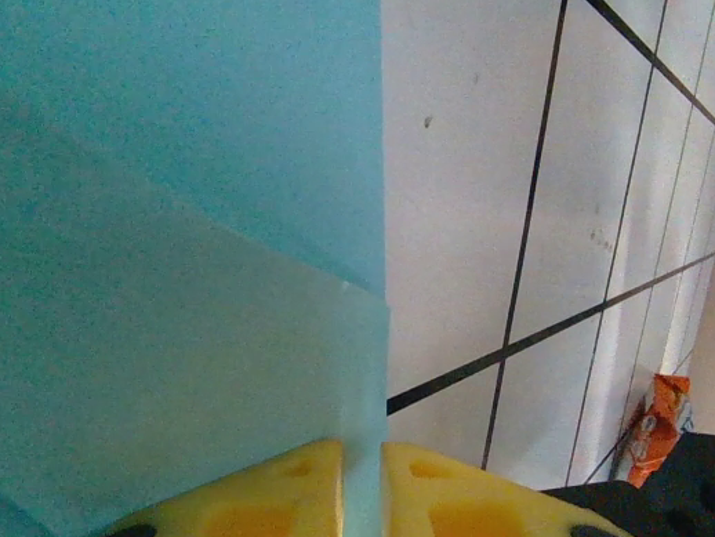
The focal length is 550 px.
**Question:** I need to know which of the surface at (418, 257) and the surface at (282, 184) is farther from the camera. Tell me briefly.
**Answer:** The surface at (418, 257) sits farther back.

**Question:** what's the gap in depth from the surface at (523, 511) to the surface at (574, 167)
Answer in centimetres. Tell me briefly.
**Answer:** Around 10.1 centimeters, I think.

**Question:** depth from camera for the surface at (388, 171)
Answer in centimetres. Tell me briefly.
**Answer:** That's 9.5 centimeters.

**Question:** What depth would a depth sensor at the camera report for the surface at (152, 384)? Answer in centimetres. Tell me briefly.
**Answer:** Approximately 6.5 centimeters.

**Question:** How far off is the surface at (213, 77) from whoever took this picture? Answer in centimetres. Tell me briefly.
**Answer:** Around 6.4 centimeters.

**Question:** Not the pixel distance, the real one: how far is the surface at (152, 384) from the surface at (213, 77)? Answer in centimetres. Tell me briefly.
**Answer:** It comes to 3.7 centimeters.

